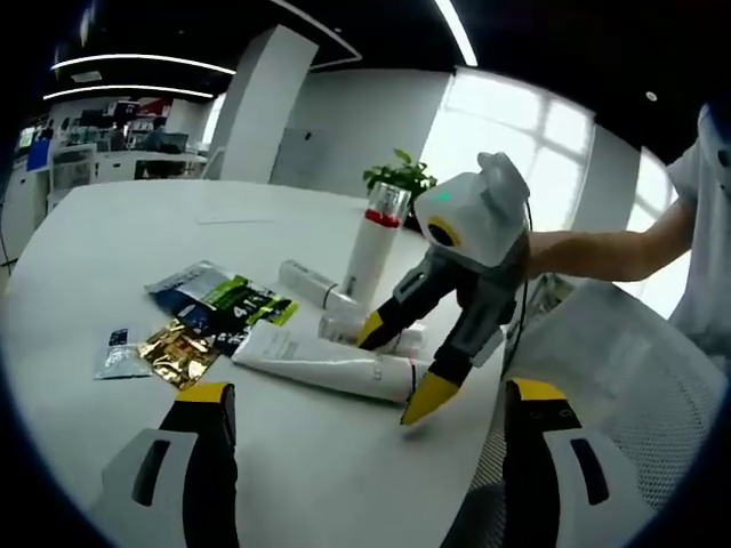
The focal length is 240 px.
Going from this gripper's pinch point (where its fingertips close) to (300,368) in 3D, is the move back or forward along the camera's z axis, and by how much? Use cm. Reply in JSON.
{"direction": "forward", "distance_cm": 5.7}

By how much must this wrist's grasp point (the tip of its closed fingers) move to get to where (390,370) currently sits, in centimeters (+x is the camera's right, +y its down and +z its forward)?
(2.0, 3.3, 7.0)

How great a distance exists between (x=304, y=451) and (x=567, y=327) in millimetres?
353

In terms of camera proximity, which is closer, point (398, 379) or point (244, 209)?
point (398, 379)

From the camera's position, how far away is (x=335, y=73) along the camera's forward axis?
269.5 cm

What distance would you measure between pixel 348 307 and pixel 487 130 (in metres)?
2.683

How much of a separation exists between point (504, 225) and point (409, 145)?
2768 millimetres

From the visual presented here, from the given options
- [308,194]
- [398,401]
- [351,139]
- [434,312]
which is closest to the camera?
[398,401]

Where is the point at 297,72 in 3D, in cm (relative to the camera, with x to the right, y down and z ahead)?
(-92.3, -258.0, 217.8)

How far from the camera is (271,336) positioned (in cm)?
20.5

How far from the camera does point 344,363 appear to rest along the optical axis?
0.193m

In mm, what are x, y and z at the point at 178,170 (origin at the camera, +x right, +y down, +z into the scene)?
(-2548, -1373, 2236)

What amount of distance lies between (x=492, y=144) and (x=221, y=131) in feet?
10.349

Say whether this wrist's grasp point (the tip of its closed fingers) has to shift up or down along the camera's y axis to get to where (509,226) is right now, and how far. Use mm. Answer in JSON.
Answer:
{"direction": "up", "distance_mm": 82}

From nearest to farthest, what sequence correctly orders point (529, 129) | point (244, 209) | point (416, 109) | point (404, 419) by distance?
point (404, 419), point (244, 209), point (529, 129), point (416, 109)

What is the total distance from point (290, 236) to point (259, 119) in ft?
8.983

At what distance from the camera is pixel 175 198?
50.1 cm

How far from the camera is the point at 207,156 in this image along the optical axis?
2372 millimetres

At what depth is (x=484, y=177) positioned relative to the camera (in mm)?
138

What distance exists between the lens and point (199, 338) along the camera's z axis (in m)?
0.174

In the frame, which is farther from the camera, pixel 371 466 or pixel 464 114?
pixel 464 114

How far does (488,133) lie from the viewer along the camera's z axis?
2.033 metres

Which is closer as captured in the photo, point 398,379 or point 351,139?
point 398,379

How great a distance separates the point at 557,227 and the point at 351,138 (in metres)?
2.667

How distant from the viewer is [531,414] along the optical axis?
0.062m

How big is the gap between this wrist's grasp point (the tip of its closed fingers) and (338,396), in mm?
82

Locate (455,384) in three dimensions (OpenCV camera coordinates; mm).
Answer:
(61, 79, 150)
